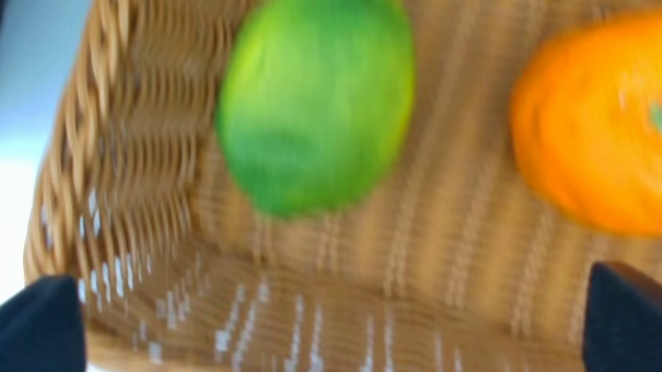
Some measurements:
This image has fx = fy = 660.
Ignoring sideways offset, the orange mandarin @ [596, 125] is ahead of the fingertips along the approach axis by 3.1 inches.
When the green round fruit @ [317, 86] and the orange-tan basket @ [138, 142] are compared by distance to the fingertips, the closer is the green round fruit.
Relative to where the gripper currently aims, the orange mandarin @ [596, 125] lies 3.1 inches to the right and 0.1 inches up.
